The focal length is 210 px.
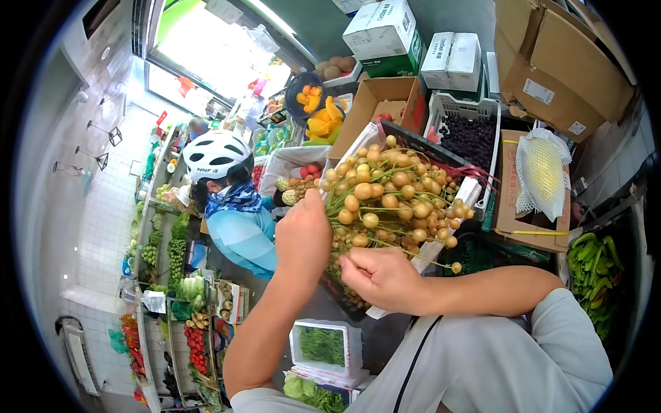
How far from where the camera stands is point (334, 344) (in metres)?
1.407

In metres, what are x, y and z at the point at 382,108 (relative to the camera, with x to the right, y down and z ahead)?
(0.262, -0.584, 1.128)

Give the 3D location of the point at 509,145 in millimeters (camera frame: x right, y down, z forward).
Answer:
(765, -279, 685)

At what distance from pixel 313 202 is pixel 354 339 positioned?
146.5cm

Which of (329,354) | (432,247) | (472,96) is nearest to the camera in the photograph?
(432,247)

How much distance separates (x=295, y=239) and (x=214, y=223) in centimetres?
51.7

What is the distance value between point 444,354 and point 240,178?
0.749 metres

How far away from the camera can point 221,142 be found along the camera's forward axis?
0.579m

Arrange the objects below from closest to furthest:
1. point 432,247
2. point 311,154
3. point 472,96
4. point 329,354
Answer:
point 432,247 < point 472,96 < point 311,154 < point 329,354

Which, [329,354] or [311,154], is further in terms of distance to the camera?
[329,354]

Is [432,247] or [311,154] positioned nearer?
[432,247]

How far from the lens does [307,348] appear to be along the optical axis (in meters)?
1.534

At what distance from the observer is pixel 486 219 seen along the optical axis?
2.721 feet

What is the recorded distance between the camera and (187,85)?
2.191 meters

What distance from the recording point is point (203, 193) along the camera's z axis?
2.160 ft

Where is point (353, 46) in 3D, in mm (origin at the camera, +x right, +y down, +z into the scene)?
(76, -781, 807)

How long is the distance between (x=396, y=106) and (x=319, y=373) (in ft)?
6.355

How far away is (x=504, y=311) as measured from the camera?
0.755ft

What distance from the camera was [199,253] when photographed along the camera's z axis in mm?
3271

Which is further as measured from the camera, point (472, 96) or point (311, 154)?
point (311, 154)

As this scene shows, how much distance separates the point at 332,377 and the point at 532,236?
5.049 ft

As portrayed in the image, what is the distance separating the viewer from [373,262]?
0.247 m

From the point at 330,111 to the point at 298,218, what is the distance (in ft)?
3.769
